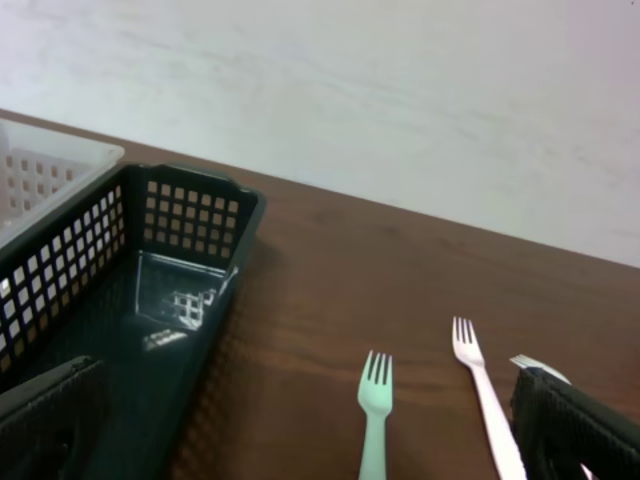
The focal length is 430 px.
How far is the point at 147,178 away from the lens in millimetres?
360

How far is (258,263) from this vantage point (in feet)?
1.401

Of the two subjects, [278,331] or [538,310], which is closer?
[278,331]

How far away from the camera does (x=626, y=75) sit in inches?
19.55

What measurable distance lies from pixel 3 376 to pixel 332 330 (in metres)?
0.232

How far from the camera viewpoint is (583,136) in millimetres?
534

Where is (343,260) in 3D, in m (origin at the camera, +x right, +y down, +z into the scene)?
(0.025, 0.022, 0.467)

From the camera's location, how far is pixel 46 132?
350 mm

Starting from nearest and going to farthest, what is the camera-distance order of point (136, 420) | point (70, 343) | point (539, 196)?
point (136, 420) < point (70, 343) < point (539, 196)

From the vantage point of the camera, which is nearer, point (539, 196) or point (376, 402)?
point (376, 402)

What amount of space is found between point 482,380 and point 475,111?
1.068 feet

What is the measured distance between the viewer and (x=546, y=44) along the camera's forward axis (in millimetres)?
486

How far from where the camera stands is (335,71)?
1.693ft

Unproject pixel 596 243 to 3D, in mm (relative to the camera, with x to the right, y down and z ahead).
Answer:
(382, 5, 606)

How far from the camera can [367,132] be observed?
550mm

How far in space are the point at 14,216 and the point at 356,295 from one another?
1.064 ft

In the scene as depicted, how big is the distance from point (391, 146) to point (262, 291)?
10.83 inches

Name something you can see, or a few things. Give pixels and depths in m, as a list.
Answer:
- green fork [376, 414]: 0.304 m
